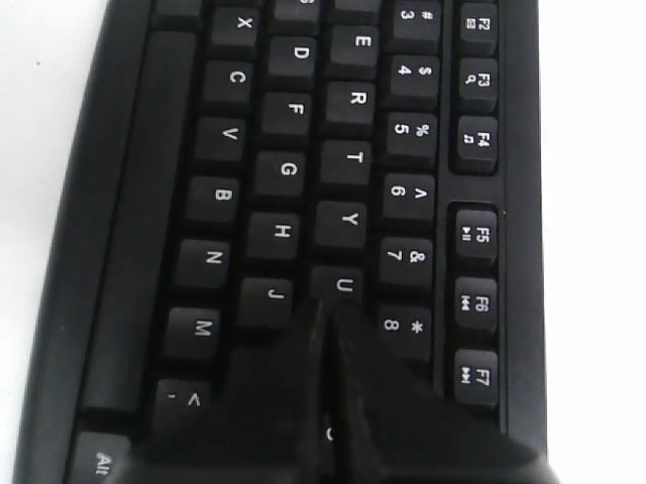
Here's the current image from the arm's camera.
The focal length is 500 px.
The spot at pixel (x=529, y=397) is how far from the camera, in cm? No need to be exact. 13cm.
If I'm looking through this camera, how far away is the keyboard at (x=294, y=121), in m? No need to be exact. 0.15m.
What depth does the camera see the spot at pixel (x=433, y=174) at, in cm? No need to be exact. 15cm.
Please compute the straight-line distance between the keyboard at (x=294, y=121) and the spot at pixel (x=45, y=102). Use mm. 93mm.
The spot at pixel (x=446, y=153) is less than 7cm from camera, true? No.
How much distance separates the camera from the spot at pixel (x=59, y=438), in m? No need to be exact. 0.13m.
